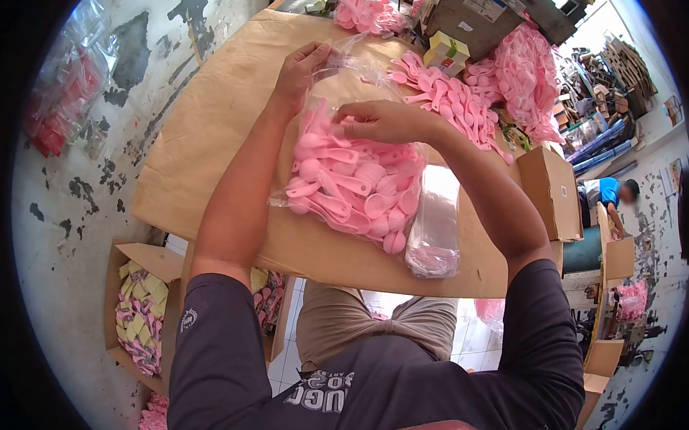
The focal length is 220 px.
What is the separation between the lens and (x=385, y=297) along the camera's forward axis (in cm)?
126.5

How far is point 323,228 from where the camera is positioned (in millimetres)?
349

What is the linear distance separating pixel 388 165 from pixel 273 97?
216 millimetres

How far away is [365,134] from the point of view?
288 millimetres

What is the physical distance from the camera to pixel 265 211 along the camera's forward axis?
309 millimetres

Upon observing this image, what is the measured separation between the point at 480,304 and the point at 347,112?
2.650ft

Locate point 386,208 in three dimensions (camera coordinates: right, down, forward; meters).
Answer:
(0.061, -0.009, 0.328)

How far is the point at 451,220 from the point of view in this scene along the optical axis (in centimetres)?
37.5

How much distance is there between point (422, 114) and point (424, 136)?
30mm

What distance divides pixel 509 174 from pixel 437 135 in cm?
40.5

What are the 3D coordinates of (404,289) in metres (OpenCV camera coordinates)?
(0.103, 0.129, 0.360)

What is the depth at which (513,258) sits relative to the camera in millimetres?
283

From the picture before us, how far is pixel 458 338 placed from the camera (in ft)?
4.307

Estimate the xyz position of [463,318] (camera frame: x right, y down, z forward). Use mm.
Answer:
(855, 762, 1333)

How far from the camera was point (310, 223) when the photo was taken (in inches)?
13.88

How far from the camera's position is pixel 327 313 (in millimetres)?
540

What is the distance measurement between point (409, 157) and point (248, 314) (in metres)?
0.332
